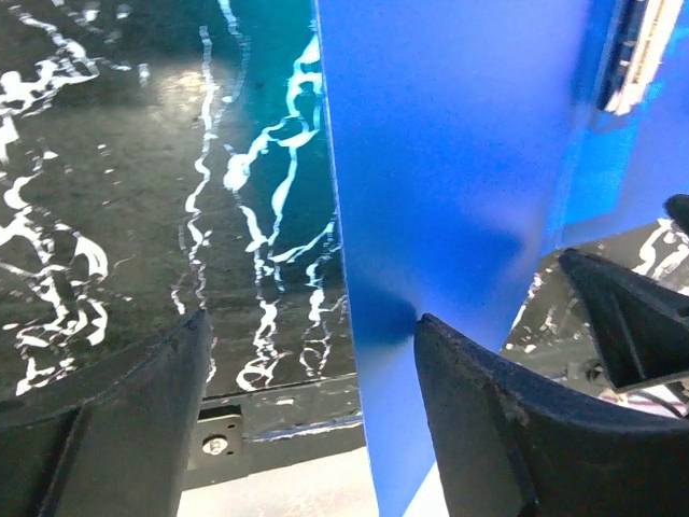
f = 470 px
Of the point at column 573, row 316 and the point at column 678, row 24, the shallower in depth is the point at column 678, row 24.
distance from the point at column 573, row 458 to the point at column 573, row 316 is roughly 43 cm
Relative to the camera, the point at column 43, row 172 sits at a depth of 20 cm.
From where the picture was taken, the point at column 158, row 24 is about 18 cm away.
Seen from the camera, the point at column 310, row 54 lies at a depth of 21 cm.
